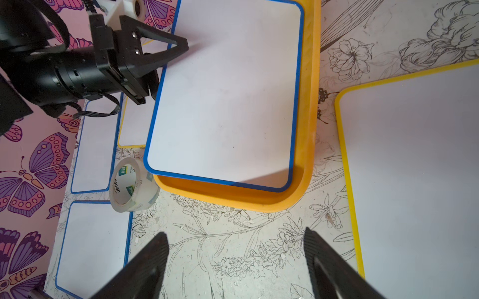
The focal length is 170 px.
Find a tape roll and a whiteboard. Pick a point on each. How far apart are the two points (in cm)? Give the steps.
Tape roll: pixel (140, 199), depth ≈ 33.3 cm
Whiteboard: pixel (222, 135), depth ≈ 22.0 cm
Offset in the image plane ≈ 20.4 cm
Depth offset = 33.3 - 22.0 = 11.3 cm
Straight-line distance = sqrt(offset in the image plane^2 + depth offset^2) = sqrt(20.4^2 + 11.3^2) = 23.3 cm
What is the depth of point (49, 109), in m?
0.234
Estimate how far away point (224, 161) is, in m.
0.213
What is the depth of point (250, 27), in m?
0.242
